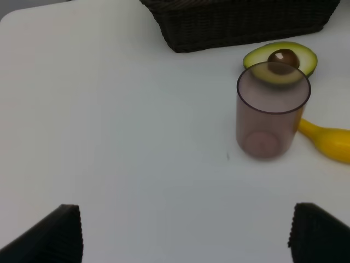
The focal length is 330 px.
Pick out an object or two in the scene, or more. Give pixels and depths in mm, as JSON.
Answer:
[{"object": "cup", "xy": [273, 117], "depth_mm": 302}]

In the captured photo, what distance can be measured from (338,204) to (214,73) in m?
0.222

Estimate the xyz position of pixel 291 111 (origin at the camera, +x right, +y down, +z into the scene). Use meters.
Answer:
(0.104, -0.016, 0.298)

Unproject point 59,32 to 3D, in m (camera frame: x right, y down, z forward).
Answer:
(-0.179, -0.151, 0.523)

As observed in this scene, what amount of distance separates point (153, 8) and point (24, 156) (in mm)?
236

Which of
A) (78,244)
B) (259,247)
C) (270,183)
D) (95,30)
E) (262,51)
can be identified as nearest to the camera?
(78,244)

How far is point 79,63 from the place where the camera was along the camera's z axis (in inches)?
18.91

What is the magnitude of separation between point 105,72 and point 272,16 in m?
0.242

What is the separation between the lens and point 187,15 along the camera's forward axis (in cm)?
42.7

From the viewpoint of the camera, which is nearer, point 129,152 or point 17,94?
point 129,152

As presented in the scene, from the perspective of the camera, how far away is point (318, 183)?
1.148 feet

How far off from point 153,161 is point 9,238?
0.539 feet

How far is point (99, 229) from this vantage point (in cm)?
33.7

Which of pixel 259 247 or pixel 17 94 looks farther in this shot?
pixel 17 94

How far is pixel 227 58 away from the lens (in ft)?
1.548

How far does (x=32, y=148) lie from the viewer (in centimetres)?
39.9

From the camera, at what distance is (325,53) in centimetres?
46.5

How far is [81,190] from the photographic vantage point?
0.363 m
